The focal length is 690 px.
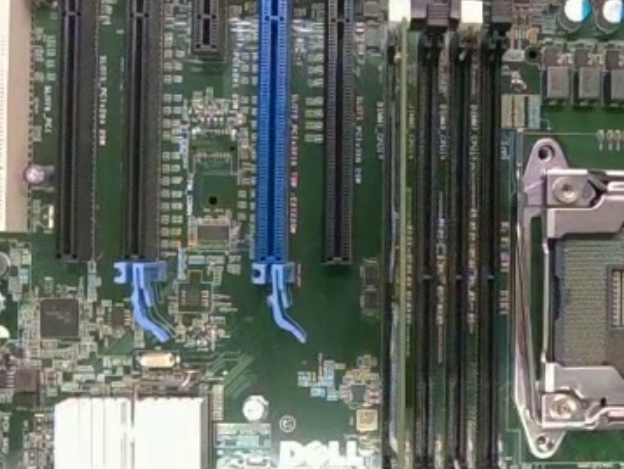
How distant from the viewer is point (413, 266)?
0.722 ft

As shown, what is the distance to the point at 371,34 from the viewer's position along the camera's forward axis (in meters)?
0.225

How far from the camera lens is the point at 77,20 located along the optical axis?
0.226 meters

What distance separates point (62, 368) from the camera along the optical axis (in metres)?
0.228

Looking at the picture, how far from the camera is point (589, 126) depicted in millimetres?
219

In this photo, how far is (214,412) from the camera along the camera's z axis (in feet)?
0.735

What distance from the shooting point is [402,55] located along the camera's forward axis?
0.211 meters

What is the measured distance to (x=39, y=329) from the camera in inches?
9.01

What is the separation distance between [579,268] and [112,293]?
0.494 ft

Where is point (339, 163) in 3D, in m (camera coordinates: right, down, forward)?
(0.009, -0.023, 0.222)

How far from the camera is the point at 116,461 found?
0.718ft

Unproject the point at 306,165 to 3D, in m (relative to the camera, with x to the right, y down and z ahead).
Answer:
(-0.001, -0.022, 0.225)

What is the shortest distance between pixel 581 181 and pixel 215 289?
0.123 meters

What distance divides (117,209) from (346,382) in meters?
0.092

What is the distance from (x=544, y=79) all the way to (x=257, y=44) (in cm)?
9.4

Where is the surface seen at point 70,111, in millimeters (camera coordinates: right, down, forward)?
(-76, -39, 229)

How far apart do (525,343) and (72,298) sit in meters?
0.145

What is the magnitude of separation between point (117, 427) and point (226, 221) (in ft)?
0.237
